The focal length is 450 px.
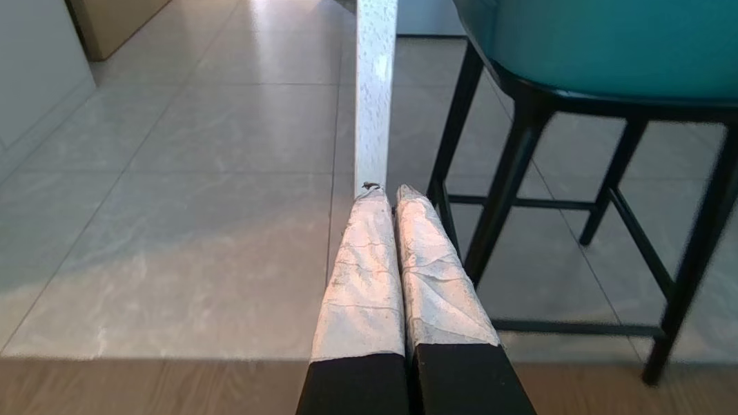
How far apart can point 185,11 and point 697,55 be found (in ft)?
8.590

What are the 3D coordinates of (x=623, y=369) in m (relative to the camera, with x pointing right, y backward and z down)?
(0.492, -0.868, 0.314)

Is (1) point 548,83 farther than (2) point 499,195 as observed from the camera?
No

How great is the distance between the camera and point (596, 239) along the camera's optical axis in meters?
1.153

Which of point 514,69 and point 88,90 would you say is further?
point 88,90

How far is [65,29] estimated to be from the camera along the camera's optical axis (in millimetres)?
1543

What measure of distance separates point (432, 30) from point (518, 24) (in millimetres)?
1860

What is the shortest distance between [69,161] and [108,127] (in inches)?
8.51

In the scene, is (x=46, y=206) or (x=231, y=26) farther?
(x=231, y=26)

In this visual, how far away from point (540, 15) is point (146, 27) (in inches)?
93.43

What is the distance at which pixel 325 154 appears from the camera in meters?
1.418

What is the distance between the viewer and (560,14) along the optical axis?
0.439 m

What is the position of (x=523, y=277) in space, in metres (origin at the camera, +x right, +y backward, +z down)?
(0.357, -1.042, 0.164)

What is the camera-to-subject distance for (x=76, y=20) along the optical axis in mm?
1848

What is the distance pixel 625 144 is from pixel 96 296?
1156 mm

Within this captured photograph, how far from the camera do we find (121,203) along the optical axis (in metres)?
1.192

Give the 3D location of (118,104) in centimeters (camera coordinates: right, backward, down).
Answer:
(-93.1, -163.7, -38.1)

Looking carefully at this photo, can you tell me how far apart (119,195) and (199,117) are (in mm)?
474

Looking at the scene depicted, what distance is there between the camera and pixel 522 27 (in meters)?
0.483

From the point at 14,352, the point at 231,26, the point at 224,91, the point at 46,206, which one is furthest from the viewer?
the point at 231,26

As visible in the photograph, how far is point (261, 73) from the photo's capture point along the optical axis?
6.160 ft

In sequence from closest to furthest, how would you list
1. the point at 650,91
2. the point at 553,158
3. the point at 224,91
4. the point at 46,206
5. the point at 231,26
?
the point at 650,91 < the point at 46,206 < the point at 553,158 < the point at 224,91 < the point at 231,26

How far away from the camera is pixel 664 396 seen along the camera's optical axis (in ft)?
2.721
